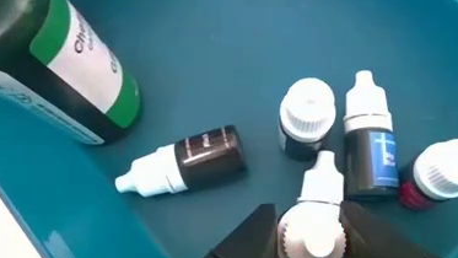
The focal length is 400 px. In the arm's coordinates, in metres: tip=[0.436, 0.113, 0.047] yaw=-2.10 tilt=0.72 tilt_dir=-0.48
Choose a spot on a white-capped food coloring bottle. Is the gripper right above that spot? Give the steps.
White-capped food coloring bottle: at (311, 240)
Spot straight below the gripper: (312, 222)
Error right in the picture: about 0.000 m
Error up in the picture: about -0.007 m
Picture right, in the arm's axes = (cos(yaw), sin(yaw)) = (cos(-2.10), sin(-2.10)) = (-0.505, -0.863)
Picture up, in the arm's axes = (-sin(yaw), cos(yaw)) = (0.863, -0.505)
Move = error right * picture right + error up * picture up = 0.000 * (-0.505, -0.863) + (-0.007) * (0.863, -0.505) = (-0.006, 0.004) m
New position = tip + move = (0.436, 0.113) + (-0.006, 0.004) = (0.430, 0.117) m
Distance to move = sqrt((-0.006)^2 + 0.004^2) = 0.007 m
Lined up (within 0.02 m)? 0.007 < 0.02, so yes
